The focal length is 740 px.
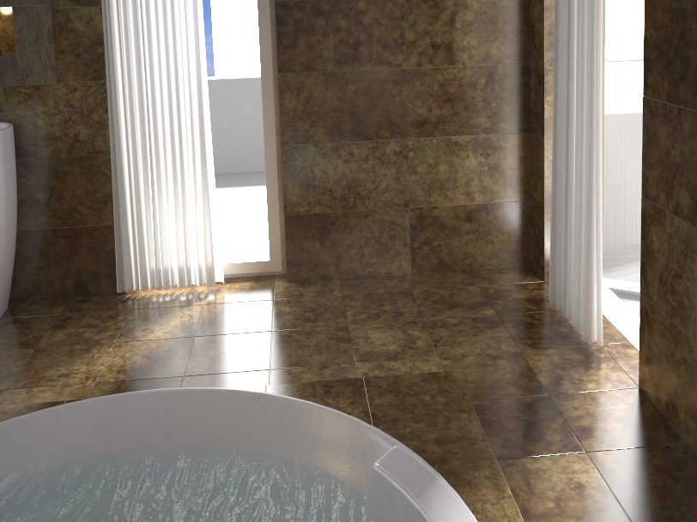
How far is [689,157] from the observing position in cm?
225

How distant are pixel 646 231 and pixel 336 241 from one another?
1652 mm

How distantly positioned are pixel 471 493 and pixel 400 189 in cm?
187

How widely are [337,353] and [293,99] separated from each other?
1226 mm

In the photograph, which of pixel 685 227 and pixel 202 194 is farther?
pixel 202 194

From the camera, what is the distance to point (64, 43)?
11.2ft

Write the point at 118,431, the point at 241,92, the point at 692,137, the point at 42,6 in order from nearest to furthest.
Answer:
the point at 692,137, the point at 118,431, the point at 42,6, the point at 241,92

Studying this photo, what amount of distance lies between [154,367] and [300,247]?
100cm

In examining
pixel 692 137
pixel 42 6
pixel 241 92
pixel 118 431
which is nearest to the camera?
pixel 692 137

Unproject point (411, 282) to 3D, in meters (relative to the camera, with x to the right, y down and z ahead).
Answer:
(0.32, 0.10, 3.85)

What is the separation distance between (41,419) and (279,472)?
2.47 feet

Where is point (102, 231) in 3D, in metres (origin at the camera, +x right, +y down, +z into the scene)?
(-1.21, -0.15, 3.73)

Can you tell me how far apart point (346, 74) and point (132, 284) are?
1.47 m

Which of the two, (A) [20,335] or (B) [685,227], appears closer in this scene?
(B) [685,227]

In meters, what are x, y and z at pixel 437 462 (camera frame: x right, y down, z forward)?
(0.25, 0.55, 2.30)

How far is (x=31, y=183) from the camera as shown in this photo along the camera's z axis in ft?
11.9

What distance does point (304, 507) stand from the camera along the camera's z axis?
2.22m

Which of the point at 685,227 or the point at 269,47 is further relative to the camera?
the point at 269,47

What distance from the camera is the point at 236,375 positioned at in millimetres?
3055

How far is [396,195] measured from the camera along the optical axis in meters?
3.79

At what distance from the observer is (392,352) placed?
3.18m

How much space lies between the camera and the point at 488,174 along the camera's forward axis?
379 cm

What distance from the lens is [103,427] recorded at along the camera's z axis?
8.21 feet
